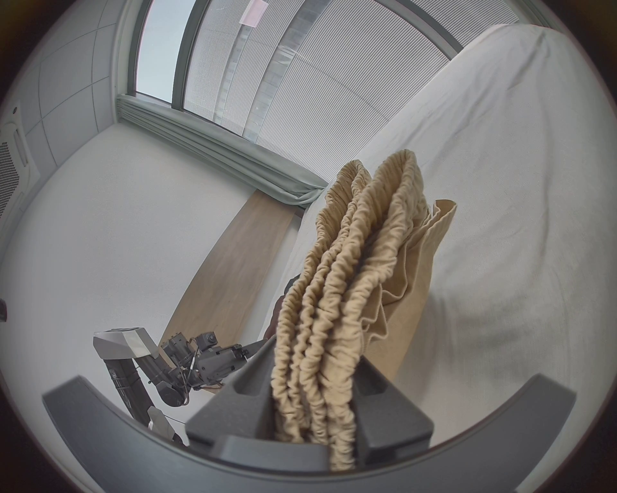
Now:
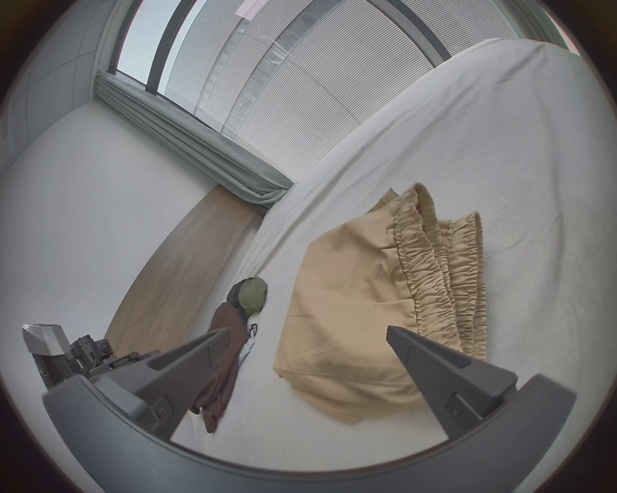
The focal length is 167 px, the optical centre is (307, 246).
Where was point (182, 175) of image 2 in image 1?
[221, 184]
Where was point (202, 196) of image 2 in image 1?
[244, 201]
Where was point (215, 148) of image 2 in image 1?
[251, 157]
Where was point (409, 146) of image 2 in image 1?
[440, 152]
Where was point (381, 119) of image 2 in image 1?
[408, 119]
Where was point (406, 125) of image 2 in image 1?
[435, 129]
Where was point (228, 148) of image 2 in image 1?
[263, 155]
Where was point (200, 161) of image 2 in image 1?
[237, 170]
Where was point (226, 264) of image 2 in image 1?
[272, 263]
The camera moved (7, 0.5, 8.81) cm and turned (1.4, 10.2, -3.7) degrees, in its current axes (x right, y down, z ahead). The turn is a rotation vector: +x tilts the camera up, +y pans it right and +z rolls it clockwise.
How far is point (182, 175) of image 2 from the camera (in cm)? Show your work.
Match in image 1: (221, 184)
Lens distortion: too large to triangulate
Depth by eye ≈ 105.2 cm
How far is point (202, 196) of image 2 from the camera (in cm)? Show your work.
Match in image 1: (244, 201)
Lens distortion: too large to triangulate
Depth by eye ≈ 110.4 cm
